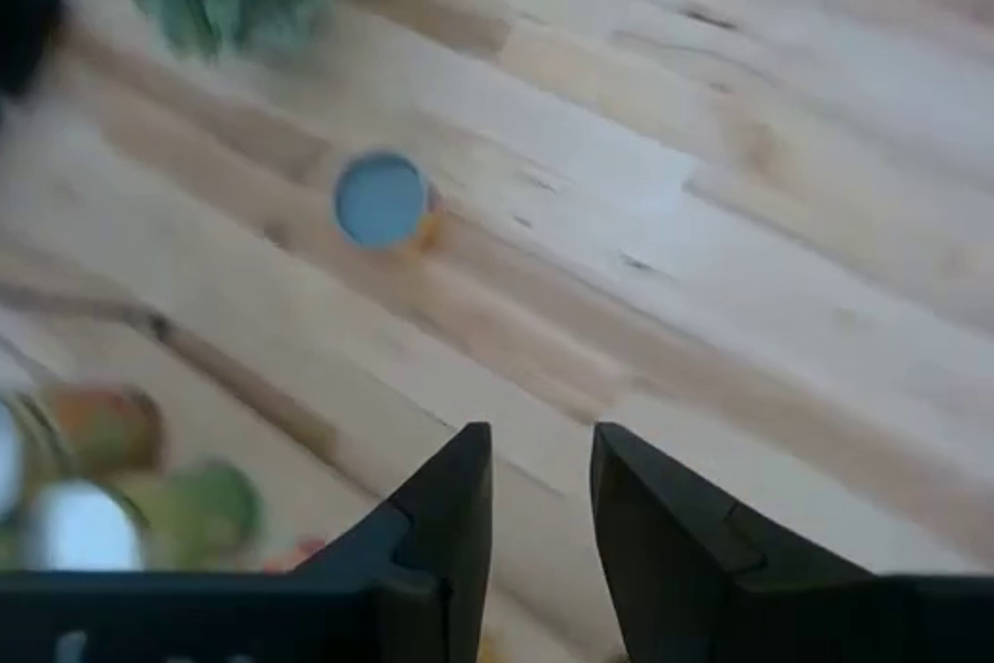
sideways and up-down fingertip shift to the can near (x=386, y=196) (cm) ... left by 7.3 and up by 0.4
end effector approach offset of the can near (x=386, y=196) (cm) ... 31.2
